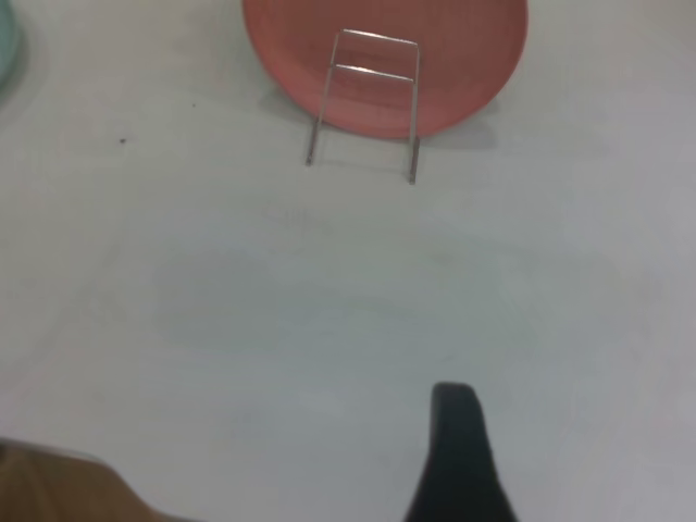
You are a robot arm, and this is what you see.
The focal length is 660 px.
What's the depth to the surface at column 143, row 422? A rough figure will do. 42 cm.
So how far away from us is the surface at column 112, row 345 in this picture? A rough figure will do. I'd say 45 cm.
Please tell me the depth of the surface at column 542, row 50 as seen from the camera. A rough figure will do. Maybe 62 cm.
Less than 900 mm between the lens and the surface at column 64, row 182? Yes
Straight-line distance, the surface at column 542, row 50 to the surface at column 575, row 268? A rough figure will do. Roughly 23 cm.
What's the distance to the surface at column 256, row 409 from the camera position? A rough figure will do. Somewhere near 43 cm.
